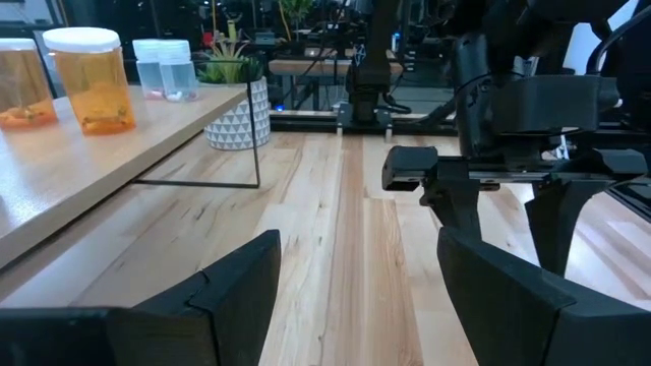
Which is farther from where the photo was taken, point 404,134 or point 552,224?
point 404,134

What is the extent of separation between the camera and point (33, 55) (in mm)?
240

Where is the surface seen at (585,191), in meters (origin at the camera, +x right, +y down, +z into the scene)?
(0.178, 0.003, 0.226)

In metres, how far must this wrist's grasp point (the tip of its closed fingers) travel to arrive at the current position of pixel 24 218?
0.156

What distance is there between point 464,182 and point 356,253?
167 mm

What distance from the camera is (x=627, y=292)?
0.307 meters

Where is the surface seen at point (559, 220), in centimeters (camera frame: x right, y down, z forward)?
(16.3, 2.3, 23.0)

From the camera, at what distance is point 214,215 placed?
0.430 m

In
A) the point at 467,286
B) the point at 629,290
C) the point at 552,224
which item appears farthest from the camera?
the point at 629,290

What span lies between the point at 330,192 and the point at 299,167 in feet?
0.342

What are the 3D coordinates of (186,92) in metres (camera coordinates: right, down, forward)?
(-0.158, -0.105, 0.364)

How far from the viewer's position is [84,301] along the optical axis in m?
0.295

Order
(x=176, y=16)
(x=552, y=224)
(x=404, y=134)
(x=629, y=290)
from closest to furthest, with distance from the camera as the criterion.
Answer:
(x=552, y=224)
(x=629, y=290)
(x=404, y=134)
(x=176, y=16)

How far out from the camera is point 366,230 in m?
0.400

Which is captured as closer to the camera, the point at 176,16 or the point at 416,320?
the point at 416,320

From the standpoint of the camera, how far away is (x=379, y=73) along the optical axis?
656 mm

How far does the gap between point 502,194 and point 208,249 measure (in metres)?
0.412

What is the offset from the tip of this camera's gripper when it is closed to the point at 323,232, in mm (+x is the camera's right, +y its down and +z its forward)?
(-16, 35, 286)

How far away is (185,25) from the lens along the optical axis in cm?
332.0

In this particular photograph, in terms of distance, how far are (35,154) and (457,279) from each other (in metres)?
0.273

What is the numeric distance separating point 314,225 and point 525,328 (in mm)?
348

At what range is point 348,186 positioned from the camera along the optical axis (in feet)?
1.654

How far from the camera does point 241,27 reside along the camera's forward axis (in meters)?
3.291

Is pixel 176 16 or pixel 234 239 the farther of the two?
pixel 176 16

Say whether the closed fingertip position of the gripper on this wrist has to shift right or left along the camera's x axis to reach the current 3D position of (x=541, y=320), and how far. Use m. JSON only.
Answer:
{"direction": "right", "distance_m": 0.030}

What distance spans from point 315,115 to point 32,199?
0.663m

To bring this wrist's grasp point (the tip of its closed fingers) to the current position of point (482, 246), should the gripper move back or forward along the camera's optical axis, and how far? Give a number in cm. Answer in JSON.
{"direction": "back", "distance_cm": 2.1}
